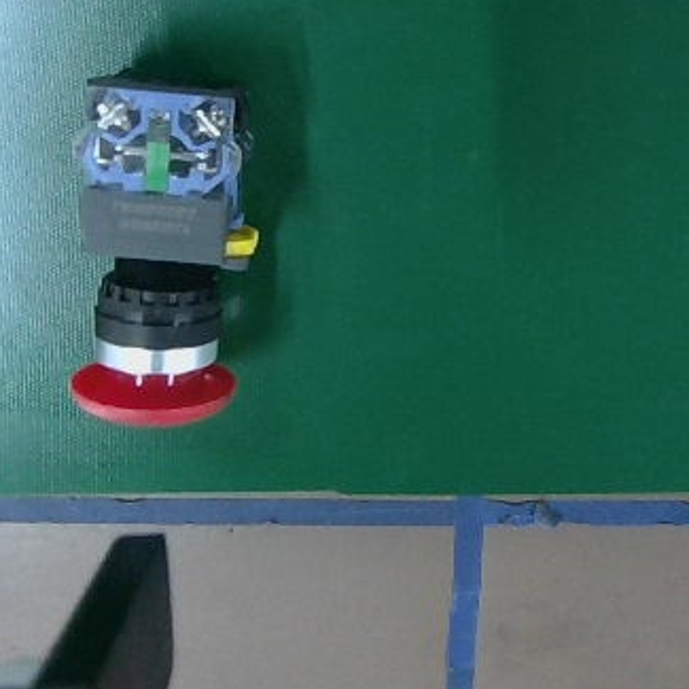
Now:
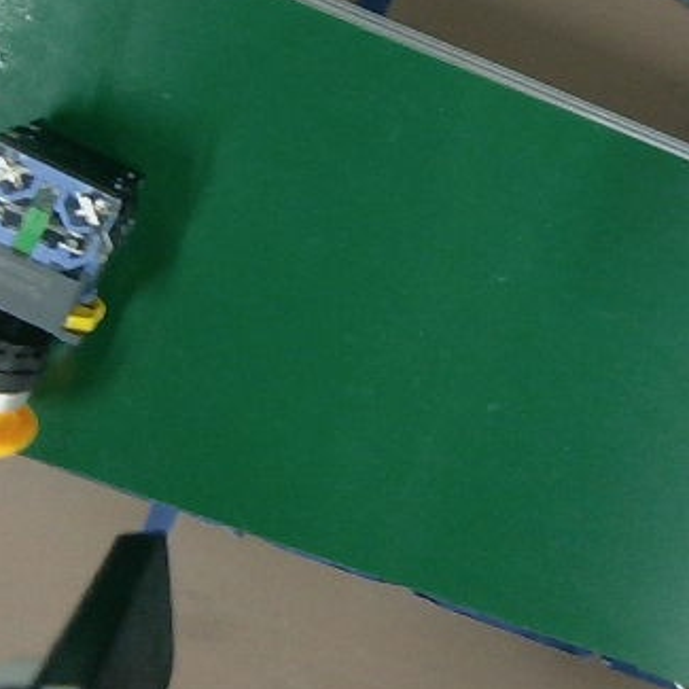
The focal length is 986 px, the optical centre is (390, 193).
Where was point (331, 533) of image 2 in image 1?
[677, 456]
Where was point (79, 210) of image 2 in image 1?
moved
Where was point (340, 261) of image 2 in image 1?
[580, 169]
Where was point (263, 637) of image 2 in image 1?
[620, 622]
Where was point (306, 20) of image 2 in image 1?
out of view
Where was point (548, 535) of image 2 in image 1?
out of view
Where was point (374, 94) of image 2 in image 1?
out of view
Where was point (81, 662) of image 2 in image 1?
on the gripper
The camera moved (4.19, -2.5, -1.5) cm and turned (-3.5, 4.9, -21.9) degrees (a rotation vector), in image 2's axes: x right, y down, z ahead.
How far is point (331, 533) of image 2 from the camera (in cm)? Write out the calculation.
Match in image 1: (677, 456)
Lens distortion: small
Corrected for the turn = (677, 456) rotated by (3.5, -4.9, 21.9) degrees = (483, 459)
Disparity in x = 483 - 331 = 152 px
Pixels from centre = 483 - 390 = 93 px
Depth = (focal length * move right - pixels from centre * move ahead) / disparity = (986 * 4.19 - 93 * (-1.5)) / 152 = (4131.34 - (-139.5)) / 152 = 4270.84 / 152 = 28.1 cm
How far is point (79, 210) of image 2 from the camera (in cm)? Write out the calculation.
Match in image 1: it moved, so can't triangulate
Estimated depth ~ 23.7 cm
